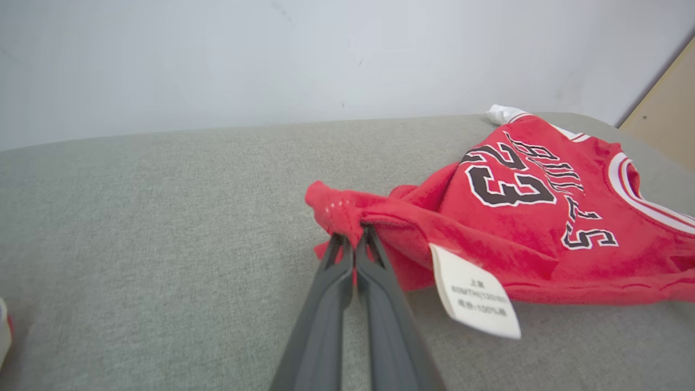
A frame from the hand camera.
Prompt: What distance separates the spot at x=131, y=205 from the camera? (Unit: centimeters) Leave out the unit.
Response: 19.9

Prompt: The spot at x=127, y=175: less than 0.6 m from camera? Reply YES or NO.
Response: YES

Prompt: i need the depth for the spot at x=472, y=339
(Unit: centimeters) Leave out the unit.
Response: 15.0

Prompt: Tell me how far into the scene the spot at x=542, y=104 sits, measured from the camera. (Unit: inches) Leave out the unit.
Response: 32.6

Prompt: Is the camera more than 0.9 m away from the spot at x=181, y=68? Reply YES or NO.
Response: NO

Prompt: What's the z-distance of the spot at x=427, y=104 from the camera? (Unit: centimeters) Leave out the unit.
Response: 69.1

